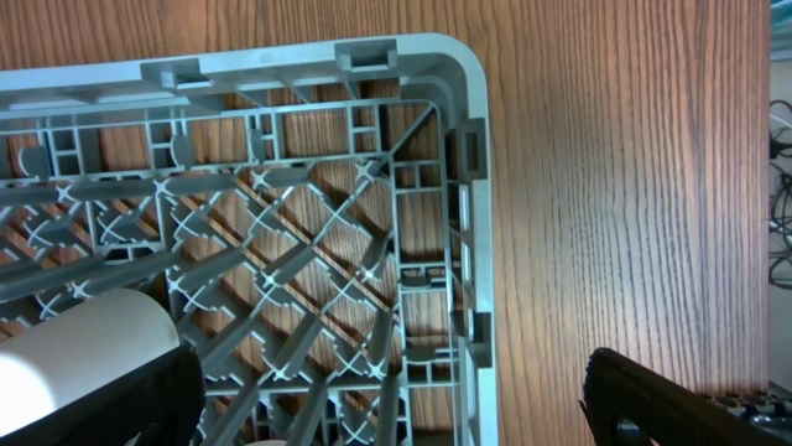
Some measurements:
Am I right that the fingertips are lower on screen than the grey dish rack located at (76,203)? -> Yes.
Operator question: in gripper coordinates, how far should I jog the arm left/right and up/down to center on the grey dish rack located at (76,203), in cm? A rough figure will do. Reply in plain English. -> To center the grey dish rack located at (76,203) on the tool axis, the gripper moves 24 centimeters to the left and 4 centimeters down.
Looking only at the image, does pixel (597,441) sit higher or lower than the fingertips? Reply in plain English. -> In the image, pixel (597,441) appears lower than the fingertips.
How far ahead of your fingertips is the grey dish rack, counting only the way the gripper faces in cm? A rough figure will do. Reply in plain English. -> In the pointing direction, the distance still to close between the jaws and the grey dish rack is 20 centimeters.
